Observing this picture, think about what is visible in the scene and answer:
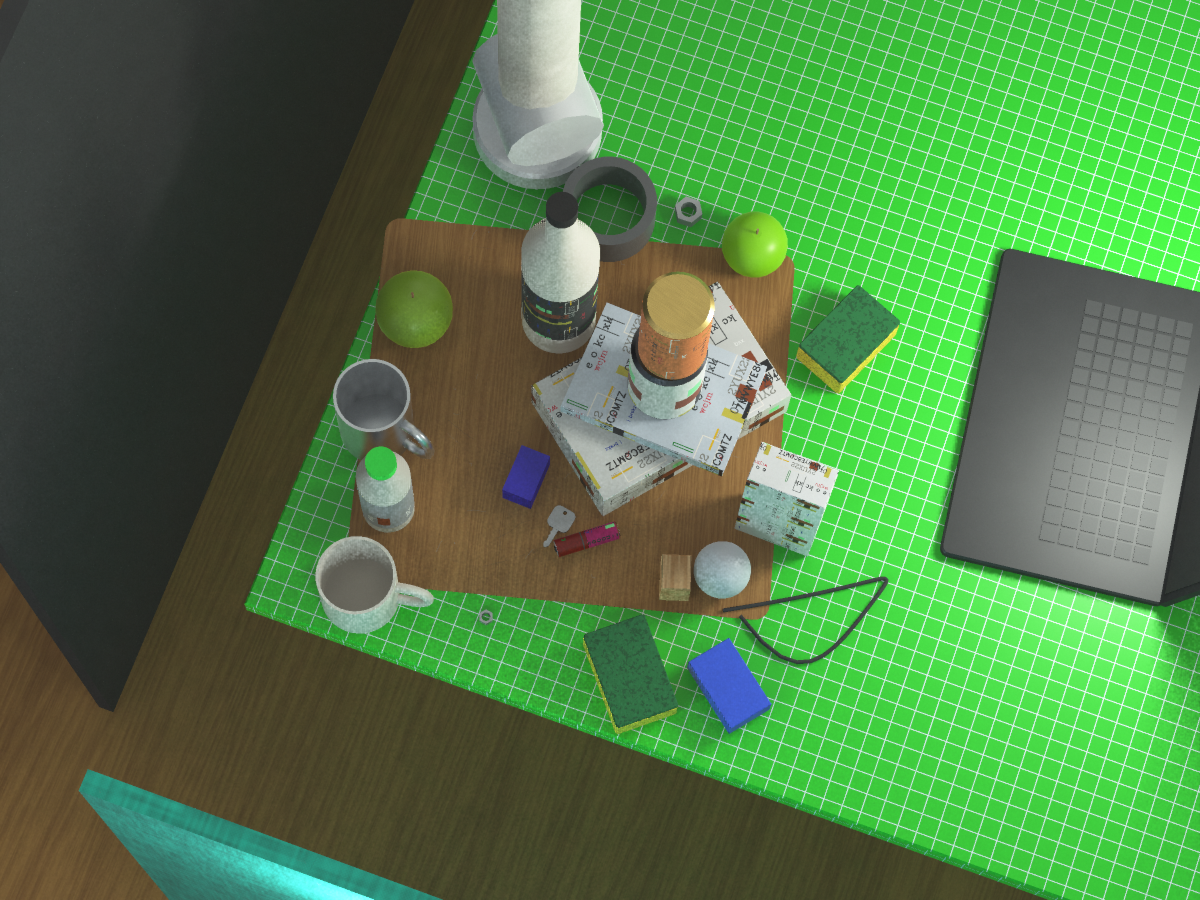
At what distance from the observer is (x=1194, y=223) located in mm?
2943

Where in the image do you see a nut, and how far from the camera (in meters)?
(686,219), 2.916 meters

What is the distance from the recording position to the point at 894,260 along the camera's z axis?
292.3cm

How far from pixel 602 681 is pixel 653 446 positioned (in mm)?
238

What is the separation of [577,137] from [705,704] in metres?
0.587

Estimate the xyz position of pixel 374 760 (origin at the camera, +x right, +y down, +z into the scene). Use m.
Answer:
(-0.294, 0.404, 3.675)

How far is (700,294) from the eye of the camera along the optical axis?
258.0 cm

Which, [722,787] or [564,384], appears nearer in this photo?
[564,384]

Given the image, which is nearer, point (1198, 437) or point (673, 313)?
point (673, 313)

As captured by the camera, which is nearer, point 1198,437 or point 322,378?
point 1198,437

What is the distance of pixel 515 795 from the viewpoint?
3.666m

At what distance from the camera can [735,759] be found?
276.2 centimetres

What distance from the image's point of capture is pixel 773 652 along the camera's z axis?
2791 millimetres

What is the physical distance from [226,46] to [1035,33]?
34.55 inches

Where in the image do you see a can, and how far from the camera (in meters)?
(675, 325), 2.570 meters

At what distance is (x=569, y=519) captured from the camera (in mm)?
2827

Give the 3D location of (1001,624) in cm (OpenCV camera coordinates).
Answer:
(40.0, 17.4, 280.9)

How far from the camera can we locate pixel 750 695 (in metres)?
2.754

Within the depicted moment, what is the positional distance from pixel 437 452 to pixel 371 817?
943 mm
